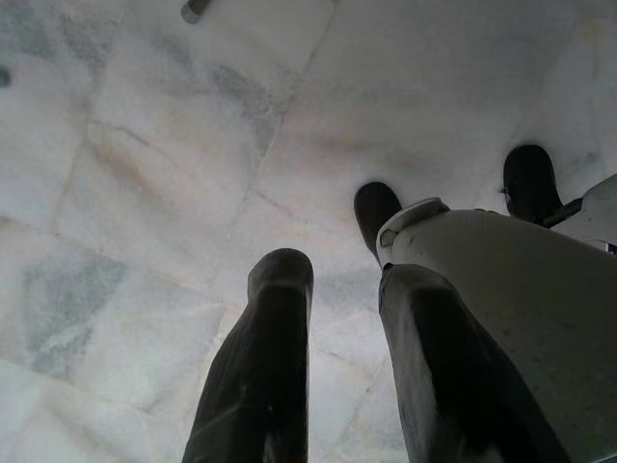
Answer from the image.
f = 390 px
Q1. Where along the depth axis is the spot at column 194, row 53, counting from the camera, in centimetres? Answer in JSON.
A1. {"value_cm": 59.9}

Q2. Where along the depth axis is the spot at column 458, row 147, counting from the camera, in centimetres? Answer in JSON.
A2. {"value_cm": 60.2}

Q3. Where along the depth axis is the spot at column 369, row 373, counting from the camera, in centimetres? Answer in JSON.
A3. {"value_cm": 68.3}

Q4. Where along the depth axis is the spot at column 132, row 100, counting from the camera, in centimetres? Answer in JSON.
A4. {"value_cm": 61.6}

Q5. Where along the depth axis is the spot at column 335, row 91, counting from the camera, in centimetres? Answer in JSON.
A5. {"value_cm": 59.7}

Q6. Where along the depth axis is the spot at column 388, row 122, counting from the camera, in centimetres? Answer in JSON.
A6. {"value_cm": 60.1}

